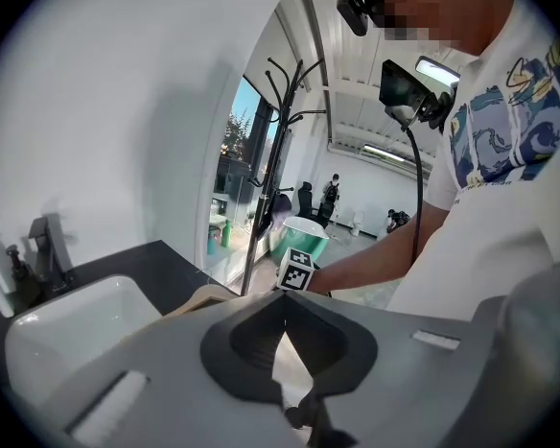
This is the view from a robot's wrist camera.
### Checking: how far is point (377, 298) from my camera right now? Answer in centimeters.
154.4cm

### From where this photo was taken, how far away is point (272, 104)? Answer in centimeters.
117.9cm

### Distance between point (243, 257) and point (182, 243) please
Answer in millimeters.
764mm

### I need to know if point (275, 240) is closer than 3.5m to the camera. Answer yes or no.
yes

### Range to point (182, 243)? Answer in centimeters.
63.8cm

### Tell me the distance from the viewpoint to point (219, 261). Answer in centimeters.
98.5cm

